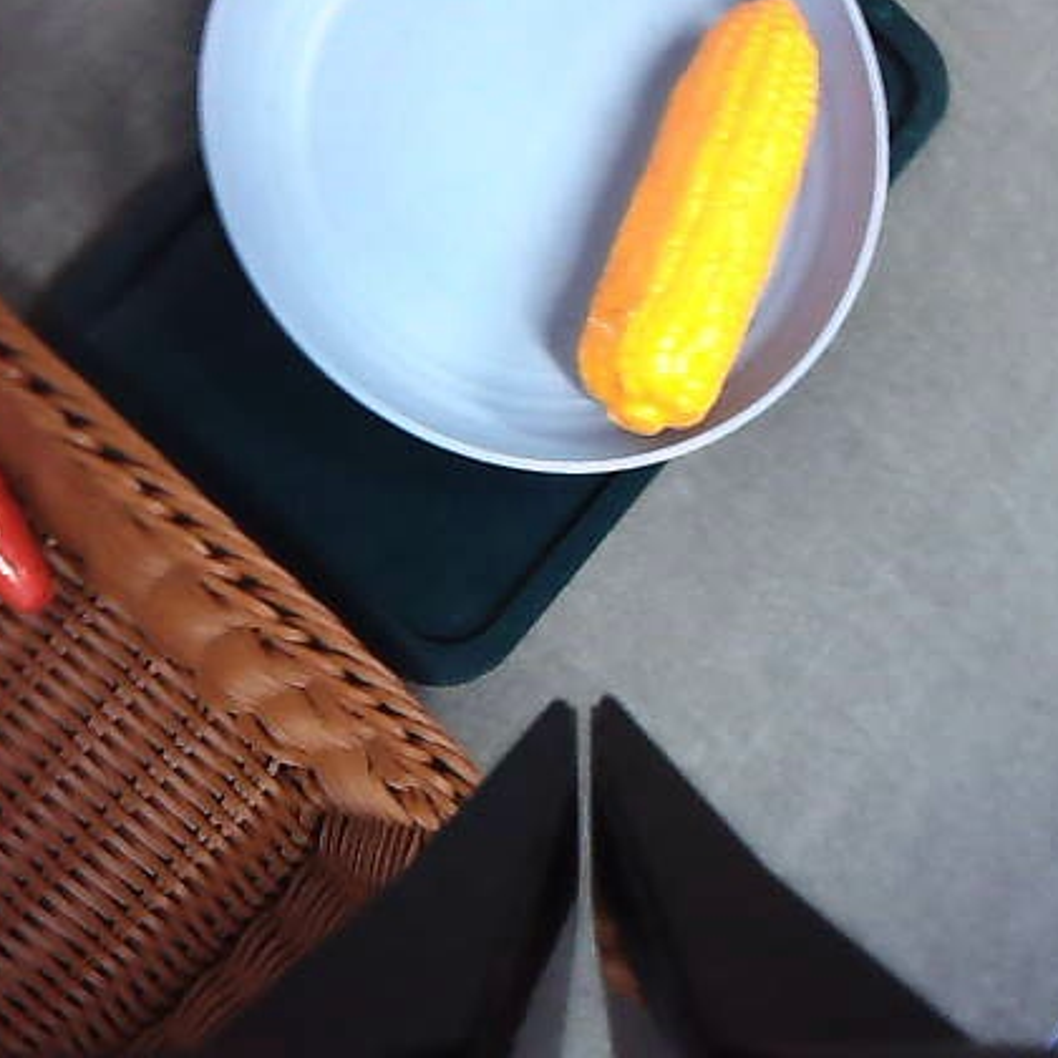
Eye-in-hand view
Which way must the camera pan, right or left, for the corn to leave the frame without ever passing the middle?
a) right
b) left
b) left
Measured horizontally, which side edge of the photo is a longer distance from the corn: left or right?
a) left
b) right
a) left
